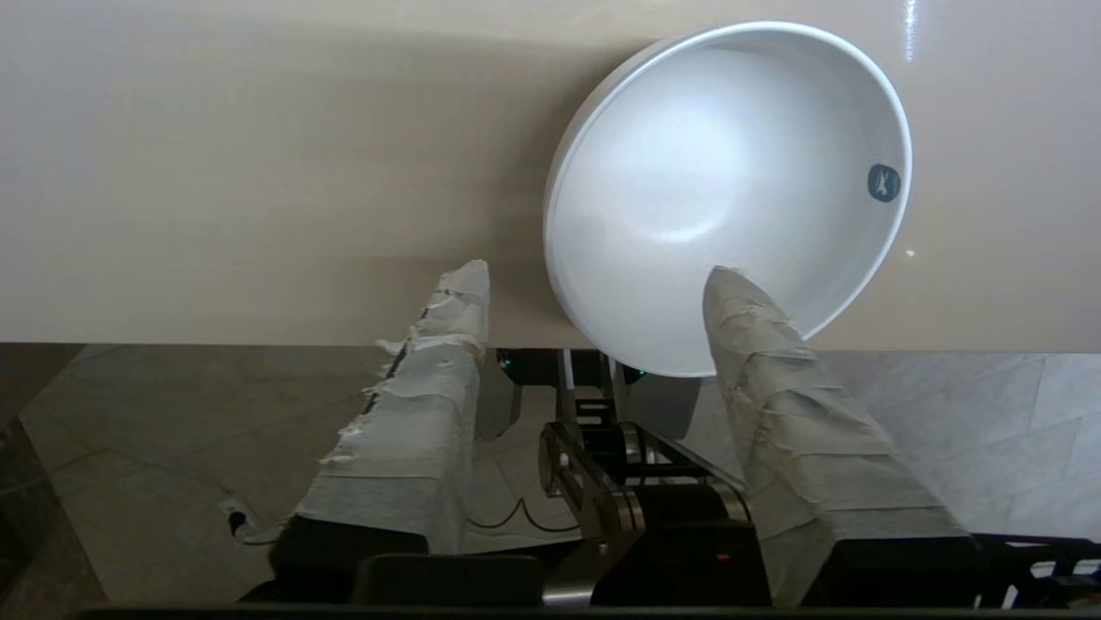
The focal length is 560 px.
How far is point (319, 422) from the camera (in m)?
1.392
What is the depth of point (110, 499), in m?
1.407
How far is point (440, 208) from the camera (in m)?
0.217
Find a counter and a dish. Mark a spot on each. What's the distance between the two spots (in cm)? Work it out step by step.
Counter: pixel (259, 172), depth ≈ 19.9 cm
Dish: pixel (730, 172), depth ≈ 21.5 cm
Offset across the image ≈ 17.4 cm
Depth offset = 21.5 - 19.9 = 1.6 cm
Distance = sqrt(offset across the image^2 + depth offset^2) = sqrt(17.4^2 + 1.6^2) = 17.5 cm
